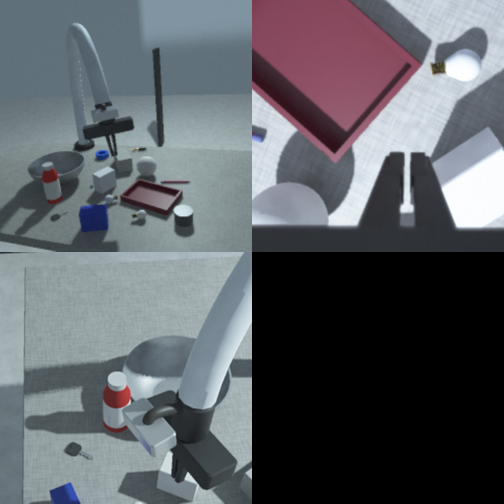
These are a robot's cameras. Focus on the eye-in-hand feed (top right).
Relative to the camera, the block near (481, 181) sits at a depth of 0.207 m.
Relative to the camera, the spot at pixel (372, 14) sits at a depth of 0.252 m.
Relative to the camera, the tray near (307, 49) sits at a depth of 0.266 m.
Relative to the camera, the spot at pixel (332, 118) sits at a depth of 0.276 m.
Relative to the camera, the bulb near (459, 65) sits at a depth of 0.227 m.
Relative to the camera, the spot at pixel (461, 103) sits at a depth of 0.256 m.
